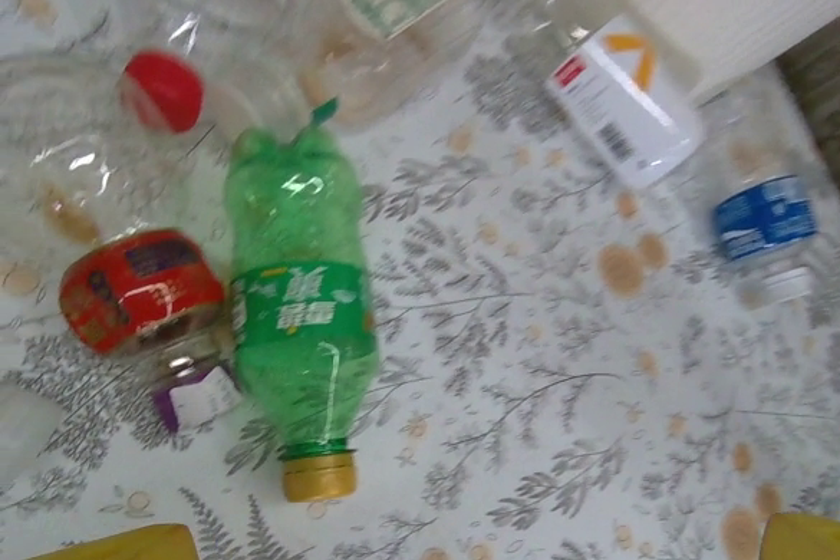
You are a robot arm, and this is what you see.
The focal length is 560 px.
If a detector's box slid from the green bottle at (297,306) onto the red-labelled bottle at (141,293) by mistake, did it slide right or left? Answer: left
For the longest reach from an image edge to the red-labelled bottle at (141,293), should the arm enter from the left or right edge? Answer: right
